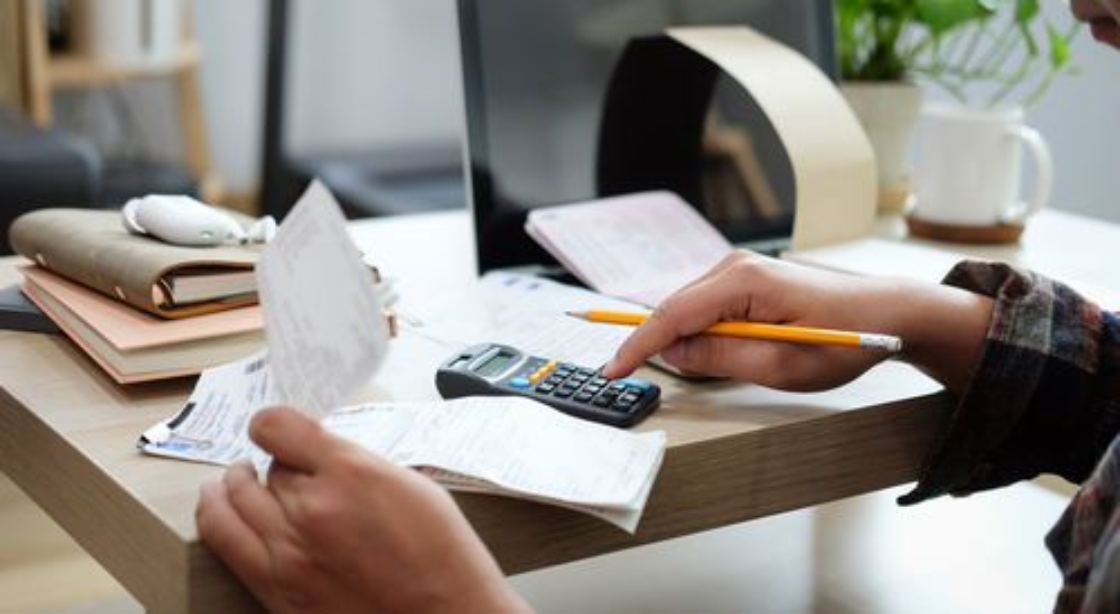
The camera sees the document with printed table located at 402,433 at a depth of 105.9 centimeters.
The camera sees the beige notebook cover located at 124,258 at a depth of 122.4 centimeters.
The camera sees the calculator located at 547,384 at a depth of 113.4 centimeters.
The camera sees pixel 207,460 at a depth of 104.9 centimeters.
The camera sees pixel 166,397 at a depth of 115.6 centimeters.
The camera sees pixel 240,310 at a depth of 124.1 centimeters.
